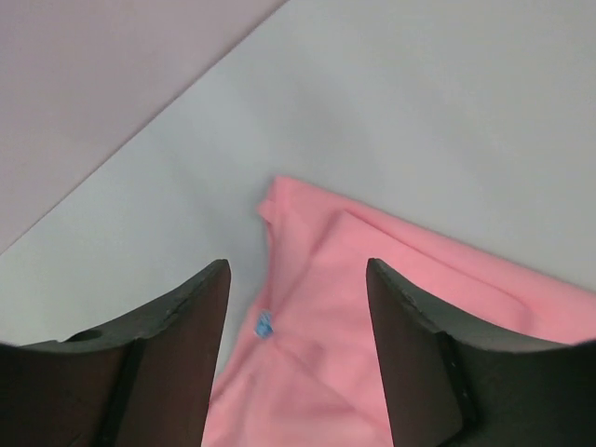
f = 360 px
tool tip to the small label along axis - 3.3cm
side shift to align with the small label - 2.6cm to the left
